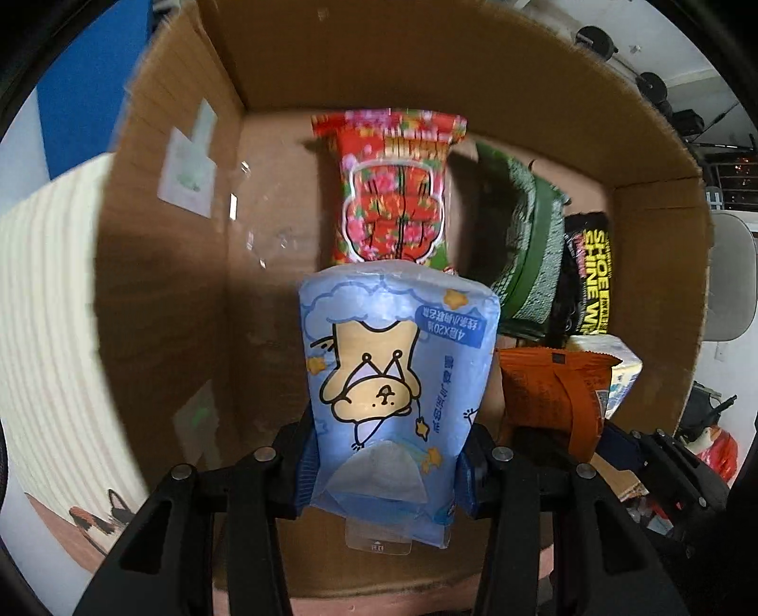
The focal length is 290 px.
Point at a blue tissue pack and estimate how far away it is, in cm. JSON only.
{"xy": [398, 339], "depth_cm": 8.2}
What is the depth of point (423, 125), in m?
0.12
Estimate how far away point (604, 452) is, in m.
0.10
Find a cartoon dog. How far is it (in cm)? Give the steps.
Position in the image: (372, 385)
Endpoints: (322, 386), (420, 384)
Span in the image = sqrt((420 - 322)**2 + (386 - 384)**2) = 98 px
Actual span ~ 2.9 cm
Depth = focal length * actual span / span in the image = 290 * 2.9 / 98 = 8.6 cm
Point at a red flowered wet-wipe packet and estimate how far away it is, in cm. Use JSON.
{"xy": [393, 155], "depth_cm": 12.3}
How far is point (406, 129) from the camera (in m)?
0.12
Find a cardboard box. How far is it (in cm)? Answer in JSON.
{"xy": [190, 311], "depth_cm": 11.0}
